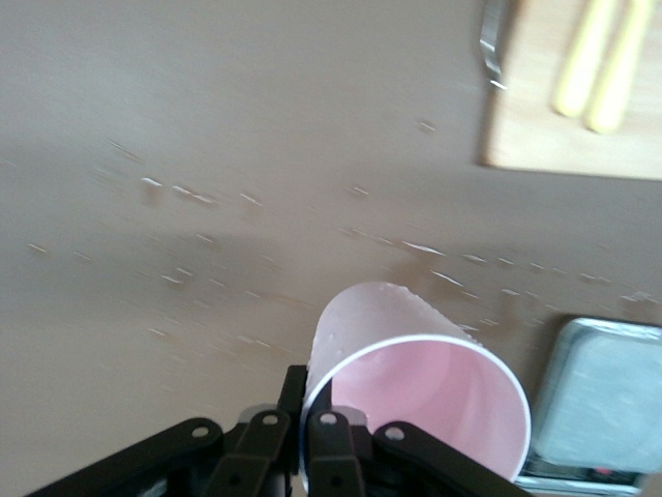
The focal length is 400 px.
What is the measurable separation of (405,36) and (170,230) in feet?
0.830

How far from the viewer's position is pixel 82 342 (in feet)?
1.219

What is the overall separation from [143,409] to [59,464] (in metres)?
0.110

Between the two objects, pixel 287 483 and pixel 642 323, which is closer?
pixel 287 483

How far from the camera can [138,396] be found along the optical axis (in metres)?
0.391

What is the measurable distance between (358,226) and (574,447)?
309 millimetres

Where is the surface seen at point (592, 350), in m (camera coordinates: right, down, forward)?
(0.237, 0.090, 0.365)

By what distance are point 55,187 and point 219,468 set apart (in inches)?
13.20

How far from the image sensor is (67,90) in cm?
31.2

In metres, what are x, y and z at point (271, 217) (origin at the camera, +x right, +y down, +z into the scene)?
(-0.055, -0.030, 0.351)

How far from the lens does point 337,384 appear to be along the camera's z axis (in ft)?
0.716

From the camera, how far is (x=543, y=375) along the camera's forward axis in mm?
401

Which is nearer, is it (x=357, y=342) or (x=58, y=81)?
(x=357, y=342)

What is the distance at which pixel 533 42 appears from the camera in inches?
12.23

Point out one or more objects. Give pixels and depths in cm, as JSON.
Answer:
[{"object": "cup", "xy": [414, 384], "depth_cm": 20.7}]

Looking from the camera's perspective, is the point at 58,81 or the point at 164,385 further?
the point at 164,385

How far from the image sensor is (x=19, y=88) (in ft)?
1.015

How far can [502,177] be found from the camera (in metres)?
0.354
